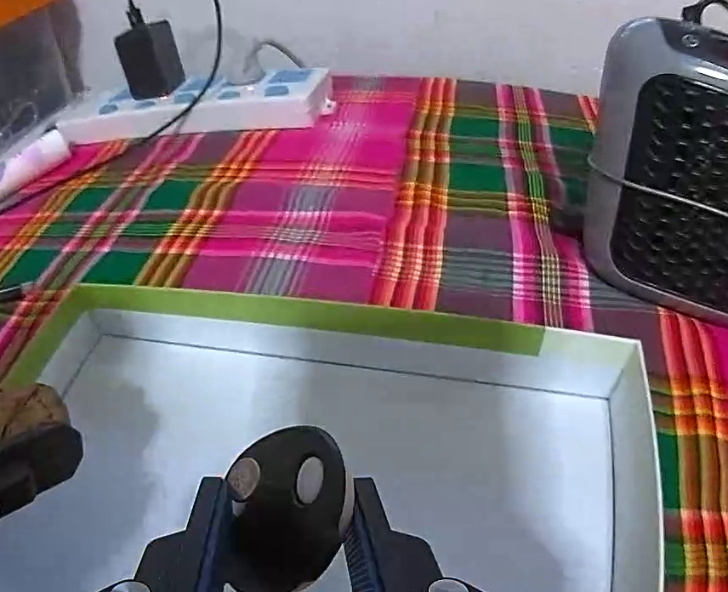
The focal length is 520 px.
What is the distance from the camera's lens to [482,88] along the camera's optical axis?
1.438 feet

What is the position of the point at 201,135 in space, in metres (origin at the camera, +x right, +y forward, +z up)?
(-0.127, 0.397, 0.133)

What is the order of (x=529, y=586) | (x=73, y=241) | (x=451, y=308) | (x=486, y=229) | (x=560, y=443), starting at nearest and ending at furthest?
(x=529, y=586) → (x=560, y=443) → (x=451, y=308) → (x=486, y=229) → (x=73, y=241)

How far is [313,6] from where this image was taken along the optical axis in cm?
48.1

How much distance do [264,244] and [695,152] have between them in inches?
8.57

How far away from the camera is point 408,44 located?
49.1cm

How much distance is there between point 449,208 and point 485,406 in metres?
0.136

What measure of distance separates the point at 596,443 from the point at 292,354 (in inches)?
5.08

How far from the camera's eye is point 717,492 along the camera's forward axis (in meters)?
0.162

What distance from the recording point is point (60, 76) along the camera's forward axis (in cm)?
52.2

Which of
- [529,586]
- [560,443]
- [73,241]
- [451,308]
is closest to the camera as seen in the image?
[529,586]

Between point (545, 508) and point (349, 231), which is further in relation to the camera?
point (349, 231)

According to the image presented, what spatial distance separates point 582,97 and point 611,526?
1.300 ft

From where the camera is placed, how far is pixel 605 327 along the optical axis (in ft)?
0.741

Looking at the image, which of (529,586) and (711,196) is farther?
(711,196)

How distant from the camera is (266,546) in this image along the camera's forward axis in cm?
10.1

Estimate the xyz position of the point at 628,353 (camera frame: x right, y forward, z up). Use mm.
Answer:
(99, 176, -18)

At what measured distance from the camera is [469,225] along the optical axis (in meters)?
0.284

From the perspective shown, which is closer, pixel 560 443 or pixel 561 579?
pixel 561 579

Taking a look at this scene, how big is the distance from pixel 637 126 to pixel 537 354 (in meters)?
0.103

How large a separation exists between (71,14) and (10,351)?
0.500 metres

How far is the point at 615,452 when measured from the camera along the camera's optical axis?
0.568 feet

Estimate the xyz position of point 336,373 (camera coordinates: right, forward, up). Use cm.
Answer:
(-1.1, 21.1, -3.2)
